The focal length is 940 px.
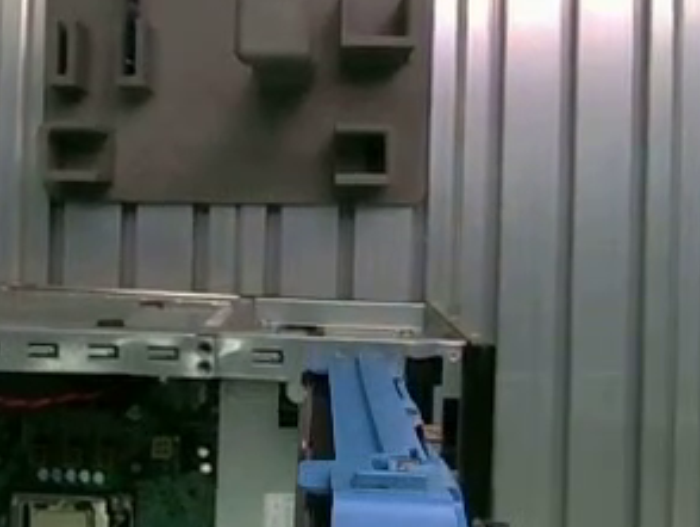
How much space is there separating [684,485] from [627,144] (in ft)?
0.615

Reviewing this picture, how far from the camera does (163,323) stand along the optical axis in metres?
0.373

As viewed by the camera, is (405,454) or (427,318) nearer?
(405,454)

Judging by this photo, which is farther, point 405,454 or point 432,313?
point 432,313

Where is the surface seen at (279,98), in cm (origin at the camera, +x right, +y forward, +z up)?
(-3.8, 50.3, 8.9)

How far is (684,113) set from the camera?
1.689 feet

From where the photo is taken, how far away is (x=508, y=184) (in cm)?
51.5

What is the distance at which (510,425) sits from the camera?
521 mm

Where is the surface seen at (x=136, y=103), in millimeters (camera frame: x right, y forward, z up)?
(-115, 501, 87)

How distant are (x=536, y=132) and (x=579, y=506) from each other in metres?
0.204

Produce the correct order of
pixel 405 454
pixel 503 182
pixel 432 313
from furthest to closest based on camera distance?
1. pixel 503 182
2. pixel 432 313
3. pixel 405 454

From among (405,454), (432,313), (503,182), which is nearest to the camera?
(405,454)

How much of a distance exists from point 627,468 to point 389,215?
0.188m

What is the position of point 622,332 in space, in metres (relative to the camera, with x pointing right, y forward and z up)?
(0.147, 0.520, -0.037)

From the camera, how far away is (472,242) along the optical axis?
516 mm

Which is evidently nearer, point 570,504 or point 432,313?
point 432,313

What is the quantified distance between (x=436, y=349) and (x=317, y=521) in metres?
0.217

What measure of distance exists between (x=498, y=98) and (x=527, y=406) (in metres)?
0.167

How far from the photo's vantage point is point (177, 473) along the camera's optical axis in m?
0.501

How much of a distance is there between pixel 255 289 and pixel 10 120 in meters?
0.164

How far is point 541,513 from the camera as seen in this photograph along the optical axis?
0.525 metres

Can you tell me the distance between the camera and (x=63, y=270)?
511 mm

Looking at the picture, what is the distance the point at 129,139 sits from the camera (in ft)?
1.648
